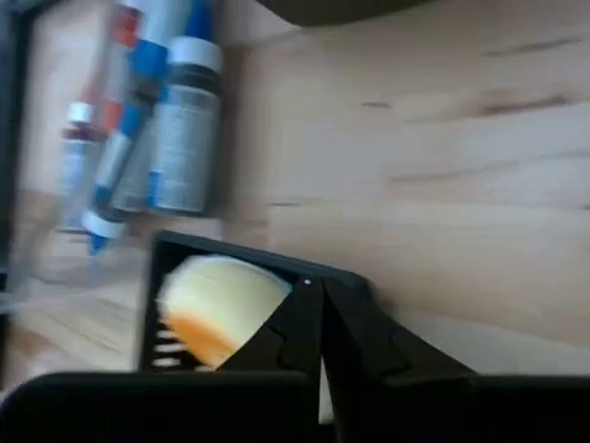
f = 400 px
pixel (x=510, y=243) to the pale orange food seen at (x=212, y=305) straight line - 11 cm.
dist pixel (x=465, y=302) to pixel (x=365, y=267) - 4 cm.
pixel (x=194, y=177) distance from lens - 21 cm.
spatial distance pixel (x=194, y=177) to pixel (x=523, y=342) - 16 cm.
